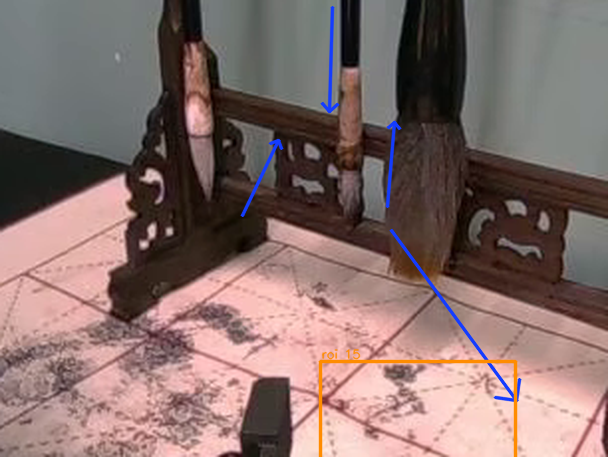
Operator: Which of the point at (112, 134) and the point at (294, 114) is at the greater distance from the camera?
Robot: The point at (112, 134)
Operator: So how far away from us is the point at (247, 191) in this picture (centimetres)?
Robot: Approx. 38.3 centimeters
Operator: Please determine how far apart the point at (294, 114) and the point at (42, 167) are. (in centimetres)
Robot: Approx. 28.5 centimeters
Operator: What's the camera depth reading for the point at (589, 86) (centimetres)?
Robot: Approx. 36.3 centimeters
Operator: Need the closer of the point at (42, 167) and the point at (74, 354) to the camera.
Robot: The point at (74, 354)
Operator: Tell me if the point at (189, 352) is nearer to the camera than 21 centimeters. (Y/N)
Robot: N
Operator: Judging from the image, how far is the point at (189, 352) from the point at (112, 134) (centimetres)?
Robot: Approx. 25.7 centimeters
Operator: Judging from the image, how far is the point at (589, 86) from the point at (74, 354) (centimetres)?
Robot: Approx. 27.0 centimeters
